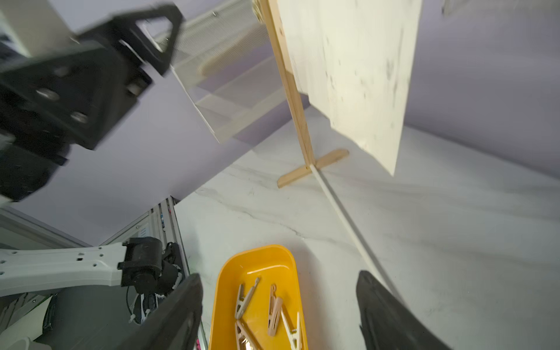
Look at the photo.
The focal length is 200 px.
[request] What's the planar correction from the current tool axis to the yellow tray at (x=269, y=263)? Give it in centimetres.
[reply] left by 1.9 centimetres, then down by 27.6 centimetres
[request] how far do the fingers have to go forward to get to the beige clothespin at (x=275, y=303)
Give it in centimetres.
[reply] approximately 16.5 centimetres
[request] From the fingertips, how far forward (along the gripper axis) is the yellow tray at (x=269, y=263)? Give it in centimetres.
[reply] approximately 24.1 centimetres
